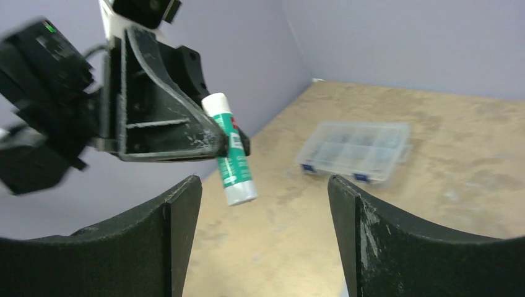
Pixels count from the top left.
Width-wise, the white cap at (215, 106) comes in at 17 millimeters.
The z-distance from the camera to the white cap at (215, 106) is 179 millimeters.
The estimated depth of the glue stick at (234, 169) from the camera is 169 millimeters.
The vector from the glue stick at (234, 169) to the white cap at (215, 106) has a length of 45 millimeters.
